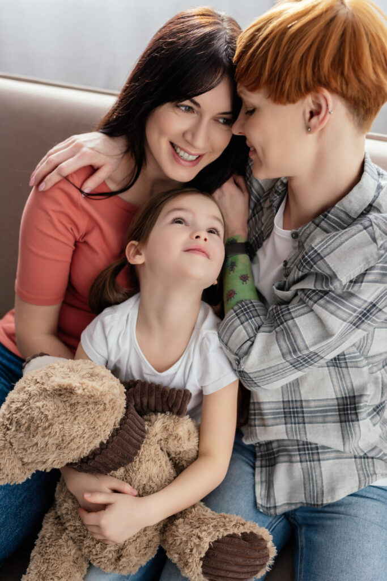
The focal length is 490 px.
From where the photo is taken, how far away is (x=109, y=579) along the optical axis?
93cm

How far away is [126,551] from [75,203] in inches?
29.8

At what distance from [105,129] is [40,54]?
0.77 m

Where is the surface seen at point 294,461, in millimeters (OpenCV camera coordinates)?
(225, 381, 1092)

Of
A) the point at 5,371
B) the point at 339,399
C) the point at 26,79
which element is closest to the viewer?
the point at 339,399

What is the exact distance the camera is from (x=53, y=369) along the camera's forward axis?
0.88m

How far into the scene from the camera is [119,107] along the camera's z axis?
1.20m

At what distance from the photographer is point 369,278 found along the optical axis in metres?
0.92

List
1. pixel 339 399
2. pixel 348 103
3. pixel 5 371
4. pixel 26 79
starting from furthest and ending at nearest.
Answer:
pixel 26 79, pixel 5 371, pixel 339 399, pixel 348 103

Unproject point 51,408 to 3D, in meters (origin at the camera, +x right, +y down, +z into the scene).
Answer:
(-0.24, 0.20, 0.83)

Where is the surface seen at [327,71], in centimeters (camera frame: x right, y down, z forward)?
(23, -38, 86)

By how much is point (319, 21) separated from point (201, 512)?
93cm

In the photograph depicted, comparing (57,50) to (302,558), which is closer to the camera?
(302,558)

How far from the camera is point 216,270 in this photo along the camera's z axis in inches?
41.7

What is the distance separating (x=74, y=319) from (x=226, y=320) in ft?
1.51

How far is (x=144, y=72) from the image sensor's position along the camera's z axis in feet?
3.60

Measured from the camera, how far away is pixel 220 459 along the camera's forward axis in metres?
1.01

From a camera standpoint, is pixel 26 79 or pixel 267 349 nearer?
pixel 267 349

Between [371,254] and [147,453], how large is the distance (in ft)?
1.85

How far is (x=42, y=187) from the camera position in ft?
3.78

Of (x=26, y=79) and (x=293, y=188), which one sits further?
(x=26, y=79)

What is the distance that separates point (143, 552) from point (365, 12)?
3.50ft

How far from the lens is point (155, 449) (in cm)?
96
